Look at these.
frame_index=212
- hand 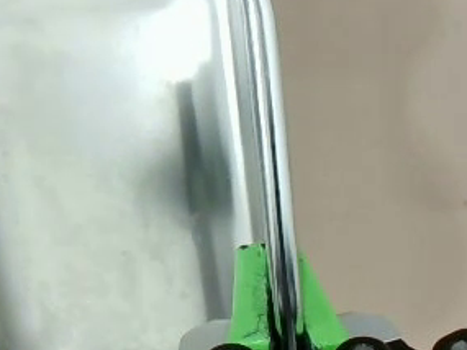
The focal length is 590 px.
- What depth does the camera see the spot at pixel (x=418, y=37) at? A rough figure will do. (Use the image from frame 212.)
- 28 cm
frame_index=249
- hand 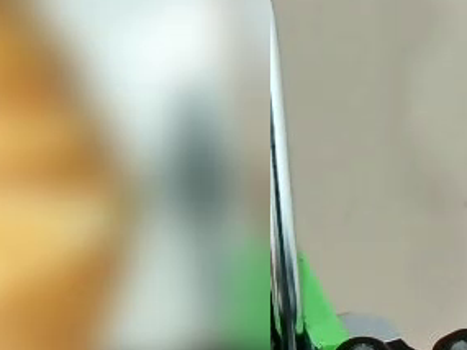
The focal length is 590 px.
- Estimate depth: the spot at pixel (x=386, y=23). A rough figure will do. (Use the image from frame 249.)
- 28 cm
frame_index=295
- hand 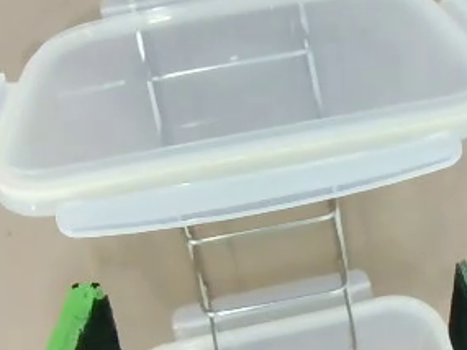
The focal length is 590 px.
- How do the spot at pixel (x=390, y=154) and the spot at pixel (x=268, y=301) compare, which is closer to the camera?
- The spot at pixel (x=390, y=154)
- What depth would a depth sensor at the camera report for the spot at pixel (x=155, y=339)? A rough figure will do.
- 38 cm
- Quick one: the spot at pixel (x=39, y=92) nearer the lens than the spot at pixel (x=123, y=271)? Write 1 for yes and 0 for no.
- 1
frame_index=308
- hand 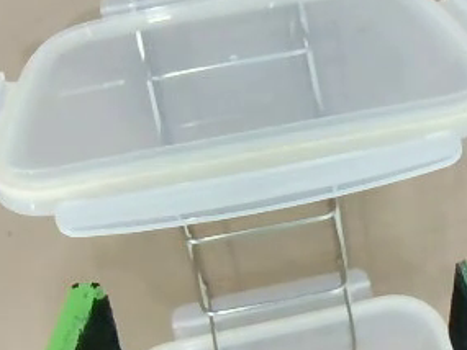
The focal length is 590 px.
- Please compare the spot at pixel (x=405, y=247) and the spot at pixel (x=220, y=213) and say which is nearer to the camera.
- The spot at pixel (x=220, y=213)
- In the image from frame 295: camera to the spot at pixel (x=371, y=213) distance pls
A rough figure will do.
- 36 cm
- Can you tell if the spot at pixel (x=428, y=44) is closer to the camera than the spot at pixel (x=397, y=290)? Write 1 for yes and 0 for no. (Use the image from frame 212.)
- 1
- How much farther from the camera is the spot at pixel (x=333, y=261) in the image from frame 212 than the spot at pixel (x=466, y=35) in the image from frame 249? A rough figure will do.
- 5 cm
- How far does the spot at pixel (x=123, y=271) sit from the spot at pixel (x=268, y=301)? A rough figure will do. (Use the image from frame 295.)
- 9 cm
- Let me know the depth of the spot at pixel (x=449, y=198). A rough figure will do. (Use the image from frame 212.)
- 31 cm
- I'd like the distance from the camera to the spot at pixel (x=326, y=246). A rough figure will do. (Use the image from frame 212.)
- 32 cm
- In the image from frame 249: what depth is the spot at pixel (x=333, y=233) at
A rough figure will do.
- 32 cm
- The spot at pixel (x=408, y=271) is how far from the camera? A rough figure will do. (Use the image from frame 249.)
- 32 cm
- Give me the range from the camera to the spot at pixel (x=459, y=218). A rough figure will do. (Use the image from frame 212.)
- 31 cm
